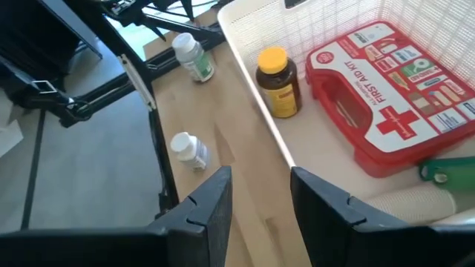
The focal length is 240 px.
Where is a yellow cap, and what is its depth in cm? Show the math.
Pixel: (272, 59)
Endpoints: (257, 60), (287, 60)
Span in the image = 287 - 257 = 30 px
True span ≈ 4.8 cm
Depth = focal length · true span / span in the image = 240 · 4.8 / 30 = 38.4 cm
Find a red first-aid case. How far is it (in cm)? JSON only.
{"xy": [386, 88], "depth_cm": 35.6}
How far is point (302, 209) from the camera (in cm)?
8.9
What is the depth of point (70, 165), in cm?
182.2
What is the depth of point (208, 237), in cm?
6.1
